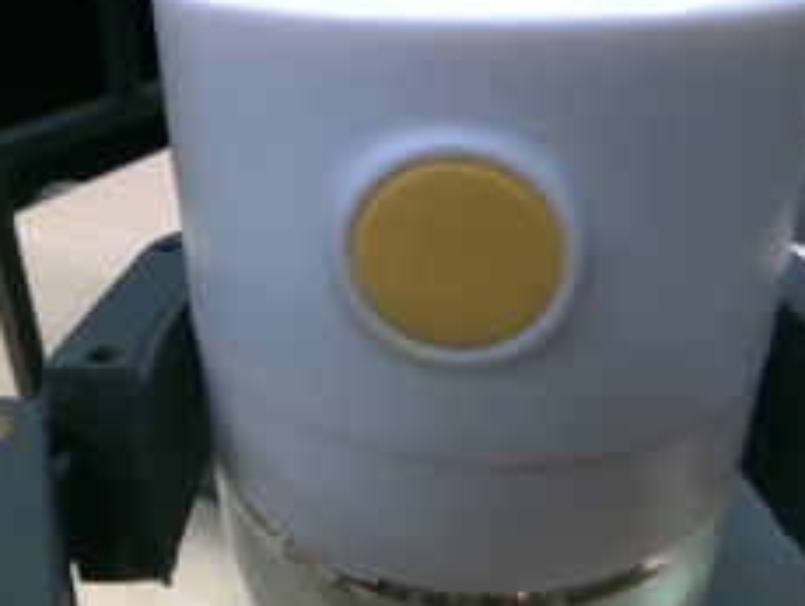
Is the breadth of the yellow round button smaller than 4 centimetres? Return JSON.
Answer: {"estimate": true}
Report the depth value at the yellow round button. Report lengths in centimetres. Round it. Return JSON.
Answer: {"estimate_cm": 6}
